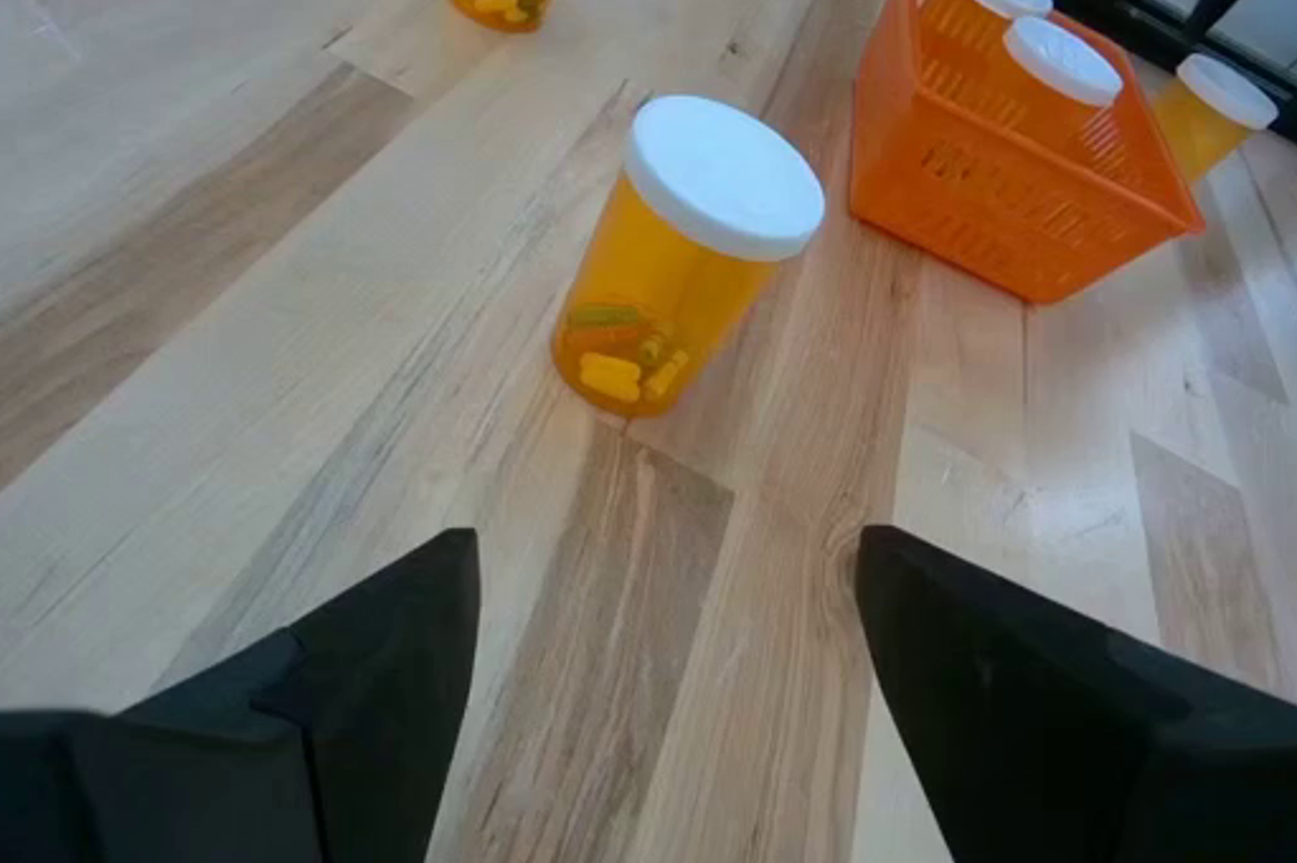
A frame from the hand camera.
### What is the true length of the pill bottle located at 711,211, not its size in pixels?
3.0 inches.

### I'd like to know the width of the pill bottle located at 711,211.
1.5 inches.

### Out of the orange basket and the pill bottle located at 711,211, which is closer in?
The pill bottle.

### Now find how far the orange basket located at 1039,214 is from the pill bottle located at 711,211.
7.0 inches.

